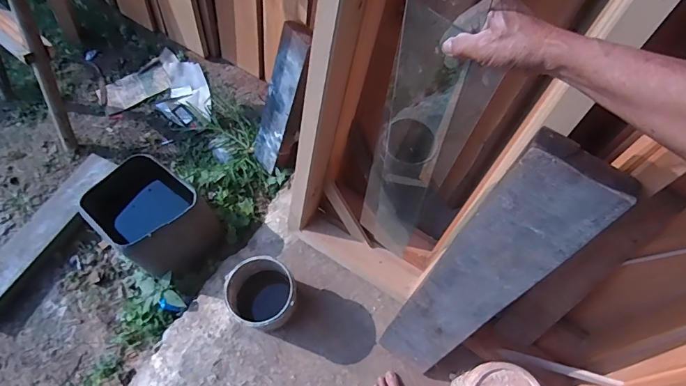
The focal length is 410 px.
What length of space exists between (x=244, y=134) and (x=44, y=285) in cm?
85.4

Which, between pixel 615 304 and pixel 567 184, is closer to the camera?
pixel 567 184

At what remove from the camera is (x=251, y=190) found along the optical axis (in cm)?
152.3

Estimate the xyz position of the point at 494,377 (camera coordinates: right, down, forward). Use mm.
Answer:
(375, 455, 1012)

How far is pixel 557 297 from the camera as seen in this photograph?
3.282 ft

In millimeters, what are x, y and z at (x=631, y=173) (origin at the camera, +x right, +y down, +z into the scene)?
(412, -27, 586)

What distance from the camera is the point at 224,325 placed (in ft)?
4.032

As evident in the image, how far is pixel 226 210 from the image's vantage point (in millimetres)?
1486

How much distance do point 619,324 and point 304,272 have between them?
2.902 feet

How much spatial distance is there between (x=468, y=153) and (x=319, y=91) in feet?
1.791

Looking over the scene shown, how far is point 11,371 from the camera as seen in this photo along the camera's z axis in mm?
1286

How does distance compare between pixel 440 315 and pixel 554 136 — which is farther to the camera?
pixel 440 315

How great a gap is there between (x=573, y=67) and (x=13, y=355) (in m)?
1.695

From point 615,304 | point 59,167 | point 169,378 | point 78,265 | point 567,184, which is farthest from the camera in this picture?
point 59,167

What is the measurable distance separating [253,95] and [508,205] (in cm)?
119.8

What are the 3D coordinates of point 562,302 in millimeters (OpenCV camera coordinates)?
(543, 271, 1012)

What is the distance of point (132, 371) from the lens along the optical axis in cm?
126.9

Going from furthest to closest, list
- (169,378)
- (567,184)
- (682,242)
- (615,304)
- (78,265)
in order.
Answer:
1. (78,265)
2. (169,378)
3. (615,304)
4. (682,242)
5. (567,184)

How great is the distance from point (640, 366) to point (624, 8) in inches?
31.29

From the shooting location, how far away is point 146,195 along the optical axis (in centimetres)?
128.5

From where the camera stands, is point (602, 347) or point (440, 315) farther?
point (602, 347)

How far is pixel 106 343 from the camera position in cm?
130.5

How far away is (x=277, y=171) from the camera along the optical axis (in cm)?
148.9
